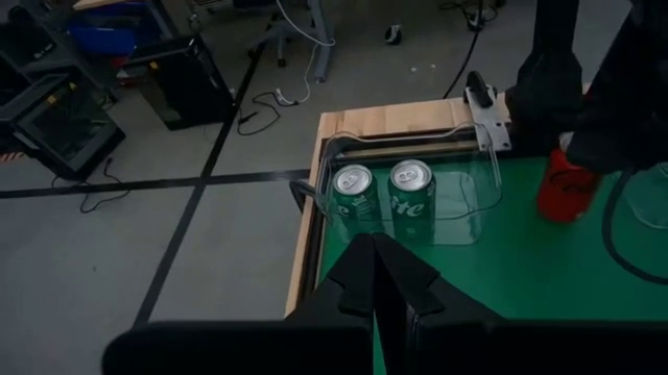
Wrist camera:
**If a box is put right beside the red can at x=569, y=185 on its right-hand side in the picture, is it horizontally closer to the green soda can at x=411, y=185 than the red can at x=569, y=185 is?**
No.

**Should the operator aim the camera further left or right to push the red can at x=569, y=185 out of the frame sooner?**
Left.

